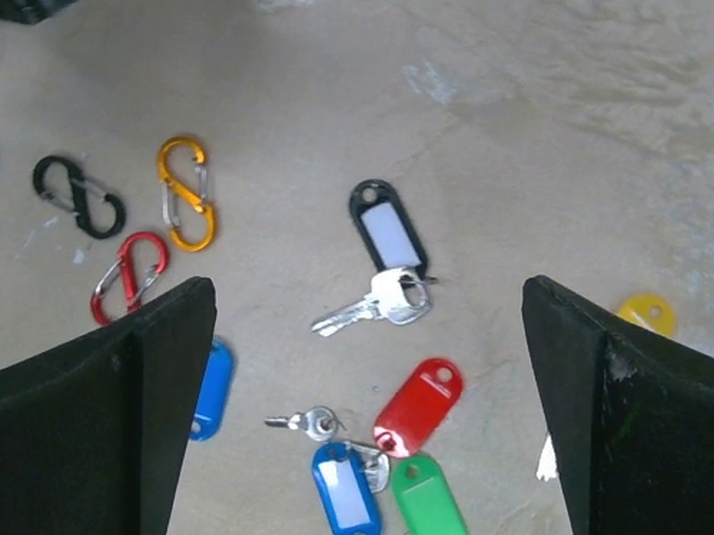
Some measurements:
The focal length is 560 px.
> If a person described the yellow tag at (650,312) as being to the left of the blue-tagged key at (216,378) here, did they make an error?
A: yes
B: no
A
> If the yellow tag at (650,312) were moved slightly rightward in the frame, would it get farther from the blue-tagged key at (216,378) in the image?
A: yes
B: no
A
